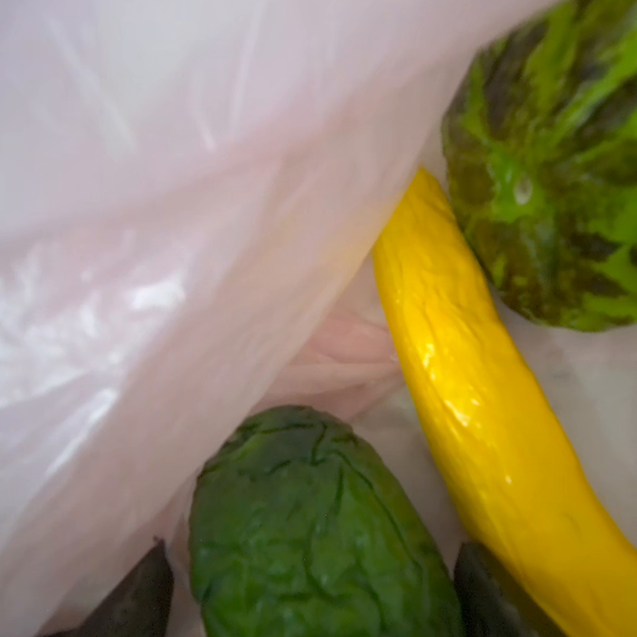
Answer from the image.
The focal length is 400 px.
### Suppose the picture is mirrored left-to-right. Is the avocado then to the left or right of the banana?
right

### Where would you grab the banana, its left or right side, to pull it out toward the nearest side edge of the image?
right

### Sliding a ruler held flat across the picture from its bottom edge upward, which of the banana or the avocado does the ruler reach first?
the avocado

